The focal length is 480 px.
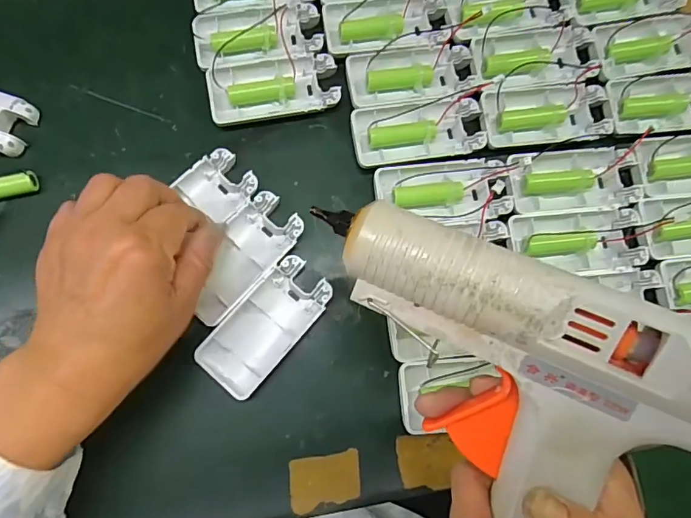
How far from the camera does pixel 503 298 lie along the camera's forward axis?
0.204 m

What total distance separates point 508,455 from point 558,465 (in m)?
0.023

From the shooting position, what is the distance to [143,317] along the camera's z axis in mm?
244

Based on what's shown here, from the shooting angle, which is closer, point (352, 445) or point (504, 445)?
point (504, 445)

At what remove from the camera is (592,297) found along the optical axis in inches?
7.99

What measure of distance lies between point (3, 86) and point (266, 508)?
35.3 cm

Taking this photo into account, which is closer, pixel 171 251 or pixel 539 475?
pixel 539 475

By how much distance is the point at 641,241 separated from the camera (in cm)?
35.4

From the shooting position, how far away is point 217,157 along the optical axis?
337 millimetres

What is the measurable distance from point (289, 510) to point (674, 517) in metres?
1.073

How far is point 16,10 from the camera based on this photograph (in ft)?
1.178

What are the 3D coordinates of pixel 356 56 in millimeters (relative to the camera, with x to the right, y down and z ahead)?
(7, -150, 359)

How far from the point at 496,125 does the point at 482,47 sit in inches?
2.38

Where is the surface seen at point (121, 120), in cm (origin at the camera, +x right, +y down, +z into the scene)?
(-16.6, -10.3, 34.9)

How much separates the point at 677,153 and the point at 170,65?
380 millimetres

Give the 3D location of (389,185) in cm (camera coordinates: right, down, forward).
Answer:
(3.1, -5.2, 34.4)

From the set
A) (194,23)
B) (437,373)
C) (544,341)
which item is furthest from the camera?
(194,23)

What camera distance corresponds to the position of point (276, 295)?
331 millimetres

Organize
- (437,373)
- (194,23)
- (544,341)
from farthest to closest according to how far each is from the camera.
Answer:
1. (194,23)
2. (437,373)
3. (544,341)

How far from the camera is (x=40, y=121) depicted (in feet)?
1.119

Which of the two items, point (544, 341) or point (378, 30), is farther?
point (378, 30)

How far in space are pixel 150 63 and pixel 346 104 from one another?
153 millimetres

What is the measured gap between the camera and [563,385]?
21.1cm
